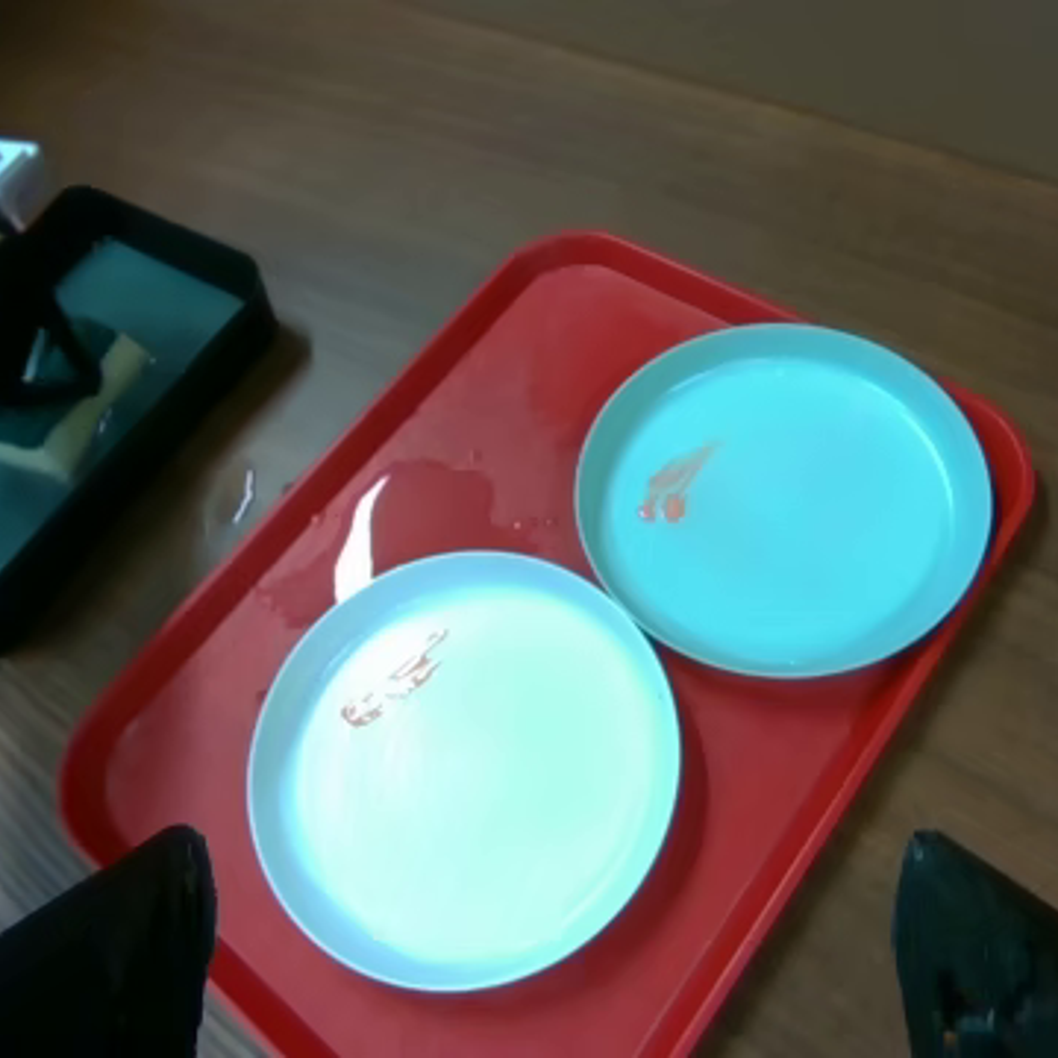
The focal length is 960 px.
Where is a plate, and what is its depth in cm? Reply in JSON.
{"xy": [465, 733], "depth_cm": 41.8}
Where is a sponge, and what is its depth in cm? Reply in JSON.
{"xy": [36, 439], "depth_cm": 50.6}
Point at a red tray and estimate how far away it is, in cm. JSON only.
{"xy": [474, 430], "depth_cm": 49.8}
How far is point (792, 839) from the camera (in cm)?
37.9
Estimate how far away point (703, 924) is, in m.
0.370
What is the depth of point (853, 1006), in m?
0.351
